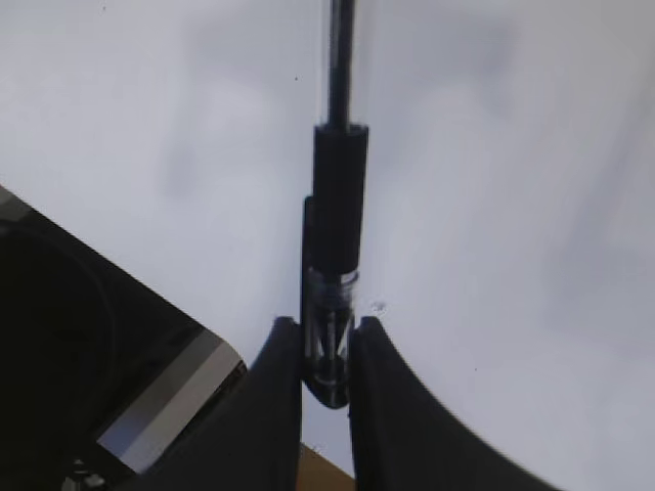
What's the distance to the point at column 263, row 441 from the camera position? Roughly 7.0 centimetres.
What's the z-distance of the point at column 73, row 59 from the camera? Its depth is about 27.0 centimetres.
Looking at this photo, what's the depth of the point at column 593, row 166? It's roughly 27.3 centimetres from the lens.
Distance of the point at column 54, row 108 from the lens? Estimated at 27.5 centimetres.
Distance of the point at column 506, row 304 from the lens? Maybe 28.9 centimetres.
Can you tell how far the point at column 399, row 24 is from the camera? 26.2 centimetres or so.
